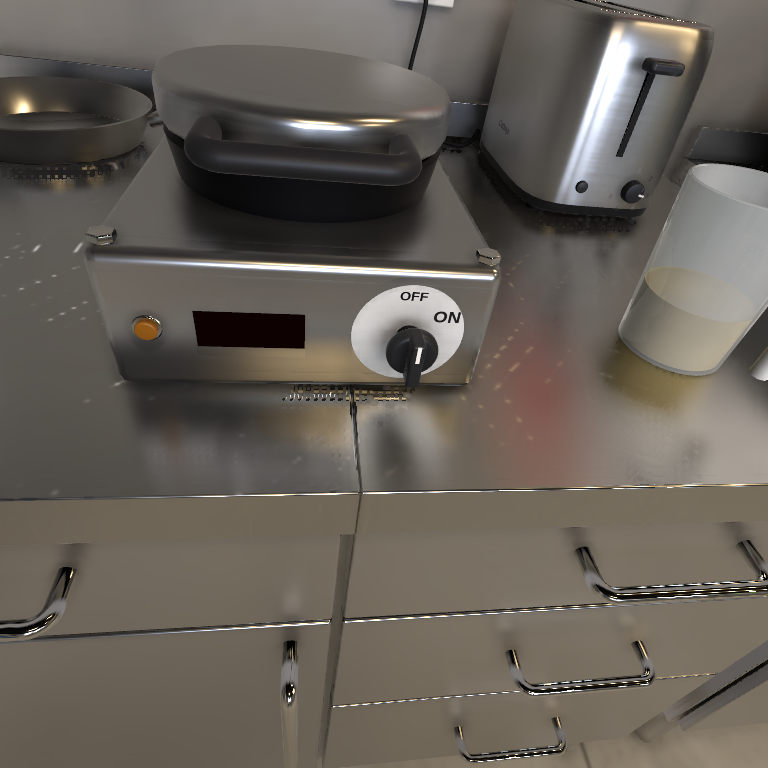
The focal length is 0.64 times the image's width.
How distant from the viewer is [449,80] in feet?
2.46

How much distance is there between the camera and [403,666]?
1.662 ft

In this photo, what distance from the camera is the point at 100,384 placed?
30.2 centimetres

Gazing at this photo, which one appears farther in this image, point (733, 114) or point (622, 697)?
point (733, 114)

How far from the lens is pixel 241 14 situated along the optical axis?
67.2 cm

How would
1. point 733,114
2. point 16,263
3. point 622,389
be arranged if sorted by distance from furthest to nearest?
1. point 733,114
2. point 16,263
3. point 622,389

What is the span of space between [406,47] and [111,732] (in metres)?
0.93

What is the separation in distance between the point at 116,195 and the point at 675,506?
21.45 inches

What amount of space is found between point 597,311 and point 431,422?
0.708 ft

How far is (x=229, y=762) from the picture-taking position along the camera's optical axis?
0.67 metres

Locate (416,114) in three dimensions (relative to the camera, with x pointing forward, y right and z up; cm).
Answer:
(27.8, 1.8, 14.8)

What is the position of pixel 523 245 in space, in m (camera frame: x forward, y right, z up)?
(0.517, 0.143, 0.142)

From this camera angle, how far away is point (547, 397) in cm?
34.0

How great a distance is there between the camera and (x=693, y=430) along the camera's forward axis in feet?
1.09

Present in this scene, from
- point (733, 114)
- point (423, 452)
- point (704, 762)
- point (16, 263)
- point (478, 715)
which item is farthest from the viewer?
point (704, 762)

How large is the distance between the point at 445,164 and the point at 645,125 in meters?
0.25

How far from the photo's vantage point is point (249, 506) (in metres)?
0.26

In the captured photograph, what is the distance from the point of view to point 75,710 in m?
0.49

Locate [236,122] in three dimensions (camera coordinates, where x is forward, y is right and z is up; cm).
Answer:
(25.5, -7.5, 13.2)

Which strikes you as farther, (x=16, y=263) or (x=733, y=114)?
(x=733, y=114)

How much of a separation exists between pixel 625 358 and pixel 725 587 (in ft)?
0.59

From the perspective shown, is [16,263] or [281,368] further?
[16,263]

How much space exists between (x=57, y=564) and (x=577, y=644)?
47.6 cm
